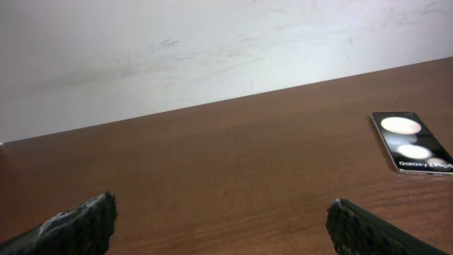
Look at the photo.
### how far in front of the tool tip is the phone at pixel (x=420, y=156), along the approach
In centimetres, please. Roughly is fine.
about 20 cm

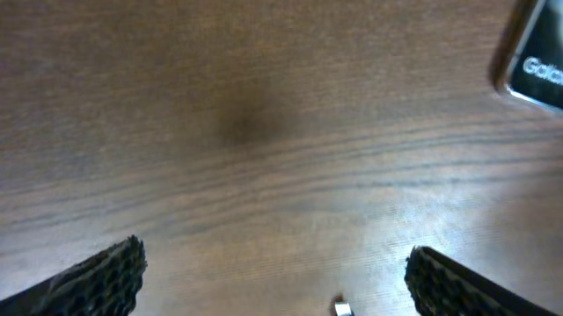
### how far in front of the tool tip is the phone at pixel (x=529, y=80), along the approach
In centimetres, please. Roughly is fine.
about 7 cm

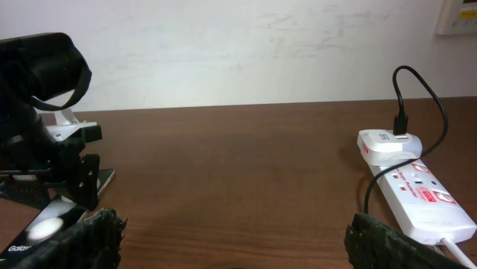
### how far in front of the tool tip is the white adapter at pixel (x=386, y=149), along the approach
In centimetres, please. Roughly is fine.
about 21 cm

